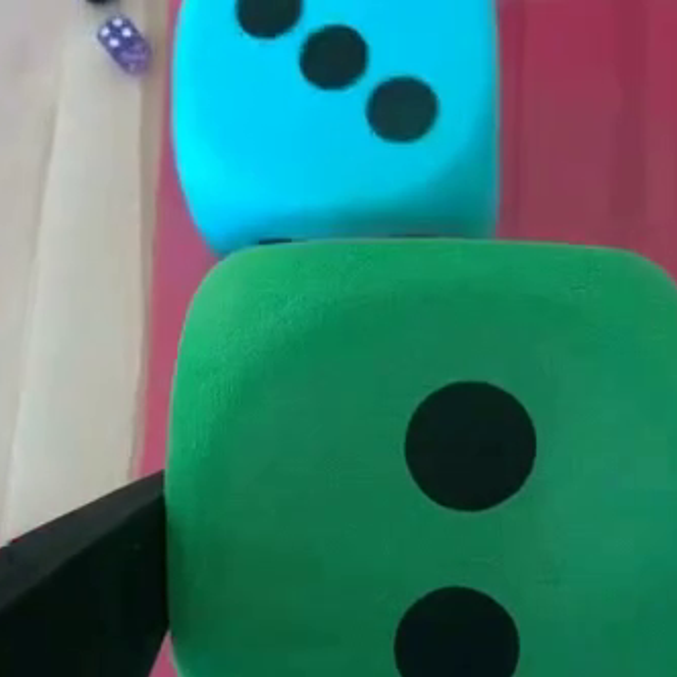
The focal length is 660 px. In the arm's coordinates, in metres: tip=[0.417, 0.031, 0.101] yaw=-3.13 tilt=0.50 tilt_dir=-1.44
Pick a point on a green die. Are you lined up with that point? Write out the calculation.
Green die: at (447, 476)
Going straight down, the gripper lands at: (439, 487)
Error right in the image ≈ 0.001 m
Error up in the image ≈ 0.002 m
Image right, in the arm's axes = (cos(yaw), sin(yaw)) = (cos(-3.13), sin(-3.13)) = (-1.000, -0.012)
Image up, in the arm's axes = (-sin(yaw), cos(yaw)) = (0.012, -1.000)
Move = error right × image right + error up × image up = 0.001 × (-1.000, -0.012) + 0.002 × (0.012, -1.000) = (-0.001, -0.002) m
Goal = tip + move = (0.417, 0.031) + (-0.001, -0.002) = (0.416, 0.029) m
Distance to move = √((-0.001)² + (-0.002)²) = 0.002 m
Lined up (within 0.02 m)? 0.002 < 0.02, so yes
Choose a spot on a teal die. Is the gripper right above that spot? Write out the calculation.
Teal die: at (335, 111)
Going straight down, the gripper lands at: (439, 487)
Error right in the image ≈ -0.022 m
Error up in the image ≈ 0.086 m
Image right, in the arm's axes = (cos(yaw), sin(yaw)) = (cos(-3.13), sin(-3.13)) = (-1.000, -0.012)
Image up, in the arm's axes = (-sin(yaw), cos(yaw)) = (0.012, -1.000)
Move = error right × image right + error up × image up = -0.022 × (-1.000, -0.012) + 0.086 × (0.012, -1.000) = (0.023, -0.086) m
Goal = tip + move = (0.417, 0.031) + (0.023, -0.086) = (0.440, -0.055) m
Distance to move = √(0.023² + (-0.086)²) = 0.089 m
Lined up (within 0.02 m)? 0.089 ≥ 0.02, so no
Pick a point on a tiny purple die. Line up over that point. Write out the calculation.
Tiny purple die: at (121, 39)
Going straight down, the gripper lands at: (439, 487)
Error right in the image ≈ -0.110 m
Error up in the image ≈ 0.160 m
Image right, in the arm's axes = (cos(yaw), sin(yaw)) = (cos(-3.13), sin(-3.13)) = (-1.000, -0.012)
Image up, in the arm's axes = (-sin(yaw), cos(yaw)) = (0.012, -1.000)
Move = error right × image right + error up × image up = -0.110 × (-1.000, -0.012) + 0.160 × (0.012, -1.000) = (0.112, -0.159) m
Goal = tip + move = (0.417, 0.031) + (0.112, -0.159) = (0.529, -0.128) m
Distance to move = √(0.112² + (-0.159)²) = 0.194 m
Already lined up (within 0.02 m)? 0.194 ≥ 0.02, so no
